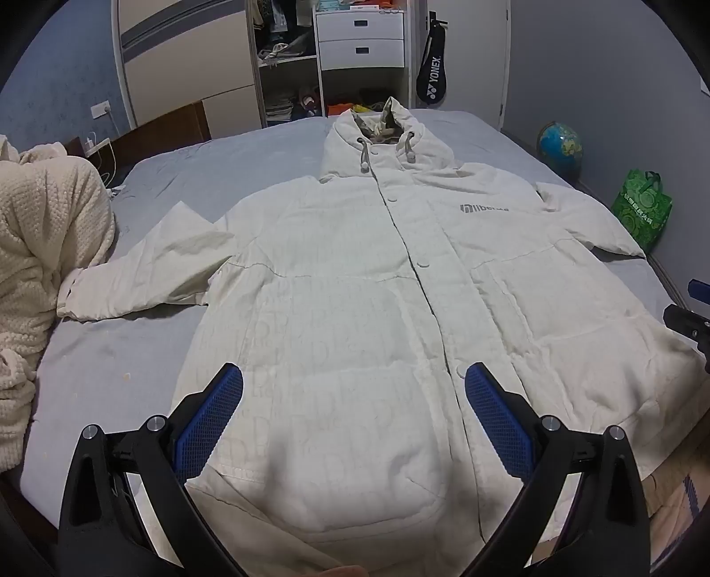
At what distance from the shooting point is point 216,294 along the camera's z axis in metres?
0.265

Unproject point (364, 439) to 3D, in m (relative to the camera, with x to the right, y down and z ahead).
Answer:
(0.006, 0.093, 0.151)

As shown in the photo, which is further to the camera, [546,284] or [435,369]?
[546,284]

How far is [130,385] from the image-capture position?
0.225 meters

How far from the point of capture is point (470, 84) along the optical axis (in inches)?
61.74

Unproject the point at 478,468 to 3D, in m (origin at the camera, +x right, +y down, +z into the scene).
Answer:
(0.083, 0.119, 0.140)

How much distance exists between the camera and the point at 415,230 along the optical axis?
34.7 centimetres

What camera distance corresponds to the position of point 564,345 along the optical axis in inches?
7.68

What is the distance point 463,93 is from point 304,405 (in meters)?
2.379

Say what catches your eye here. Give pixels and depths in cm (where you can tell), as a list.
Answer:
- cream knitted blanket (41, 267)
- black racket bag (433, 70): 146.8 cm
- grey bed (132, 354): 25.4 cm
- large cream hooded coat (356, 284): 28.2 cm

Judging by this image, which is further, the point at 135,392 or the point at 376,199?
the point at 376,199

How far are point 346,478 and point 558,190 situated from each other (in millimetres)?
584

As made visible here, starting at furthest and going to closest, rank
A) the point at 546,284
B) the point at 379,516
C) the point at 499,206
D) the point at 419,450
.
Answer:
1. the point at 499,206
2. the point at 546,284
3. the point at 419,450
4. the point at 379,516

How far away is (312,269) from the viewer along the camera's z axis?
1.000 ft

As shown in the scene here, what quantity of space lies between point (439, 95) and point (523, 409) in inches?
88.52

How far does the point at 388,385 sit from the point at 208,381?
14.3 centimetres

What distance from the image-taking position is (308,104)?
1.522m

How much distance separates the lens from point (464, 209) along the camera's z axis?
0.371 meters
